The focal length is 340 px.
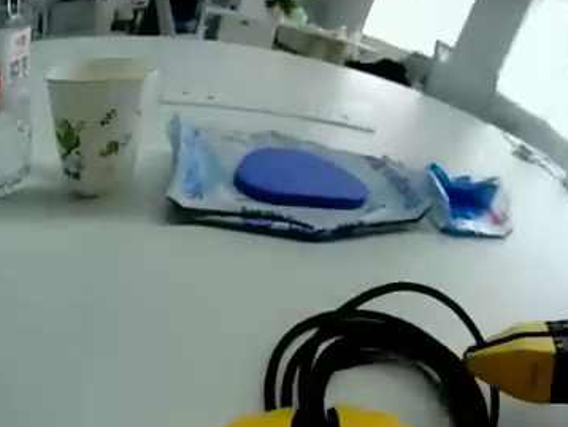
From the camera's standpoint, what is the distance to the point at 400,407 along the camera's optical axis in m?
0.132

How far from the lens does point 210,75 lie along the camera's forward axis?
50.2 cm

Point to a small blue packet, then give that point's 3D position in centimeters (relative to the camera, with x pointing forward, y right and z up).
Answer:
(470, 202), at (32.4, 19.9, 1.8)

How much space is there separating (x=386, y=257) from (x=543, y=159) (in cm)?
137.7

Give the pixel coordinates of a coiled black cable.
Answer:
(386, 337)

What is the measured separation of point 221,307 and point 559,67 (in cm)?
279.4

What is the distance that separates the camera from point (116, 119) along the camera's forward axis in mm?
176

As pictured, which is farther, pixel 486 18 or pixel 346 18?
pixel 346 18

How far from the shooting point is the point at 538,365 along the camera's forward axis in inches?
4.03

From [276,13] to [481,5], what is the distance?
192.9cm

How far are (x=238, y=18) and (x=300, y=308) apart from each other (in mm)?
3059

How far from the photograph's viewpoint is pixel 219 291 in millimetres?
166

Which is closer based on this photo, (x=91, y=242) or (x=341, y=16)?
(x=91, y=242)

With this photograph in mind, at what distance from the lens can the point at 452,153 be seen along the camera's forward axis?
52.4 cm

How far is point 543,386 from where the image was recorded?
0.099 metres

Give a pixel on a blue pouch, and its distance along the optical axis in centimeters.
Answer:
(295, 178), 25.7 centimeters

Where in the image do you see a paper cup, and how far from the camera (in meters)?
[97, 123], 0.170 meters

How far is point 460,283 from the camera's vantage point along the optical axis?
0.743ft

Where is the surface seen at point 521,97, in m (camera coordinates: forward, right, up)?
(2.036, 1.789, 0.984)

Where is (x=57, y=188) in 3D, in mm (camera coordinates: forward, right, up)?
(199, -159, 24)

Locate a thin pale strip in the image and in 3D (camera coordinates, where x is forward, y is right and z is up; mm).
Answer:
(264, 111), at (407, -25, 127)

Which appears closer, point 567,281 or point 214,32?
point 567,281
